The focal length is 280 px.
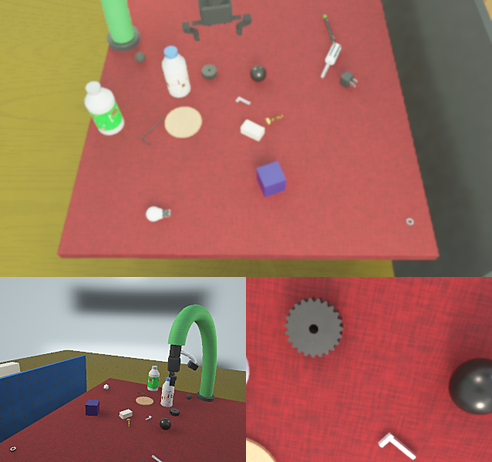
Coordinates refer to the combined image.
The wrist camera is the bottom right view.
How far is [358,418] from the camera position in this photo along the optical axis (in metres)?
0.244

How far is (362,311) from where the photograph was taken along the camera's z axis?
21.7cm

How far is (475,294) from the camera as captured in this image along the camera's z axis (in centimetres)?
22.1

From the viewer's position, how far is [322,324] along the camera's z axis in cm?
20.0

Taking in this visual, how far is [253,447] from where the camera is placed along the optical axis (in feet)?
0.789

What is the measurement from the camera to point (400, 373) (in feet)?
0.770

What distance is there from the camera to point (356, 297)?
21.3 cm

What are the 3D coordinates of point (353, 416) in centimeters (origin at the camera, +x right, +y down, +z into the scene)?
(-1.4, 4.1, 24.3)

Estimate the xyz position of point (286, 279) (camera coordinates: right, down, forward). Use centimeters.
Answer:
(-6.0, -6.5, 20.5)

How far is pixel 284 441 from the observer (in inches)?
9.67

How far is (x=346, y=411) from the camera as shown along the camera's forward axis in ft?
0.792
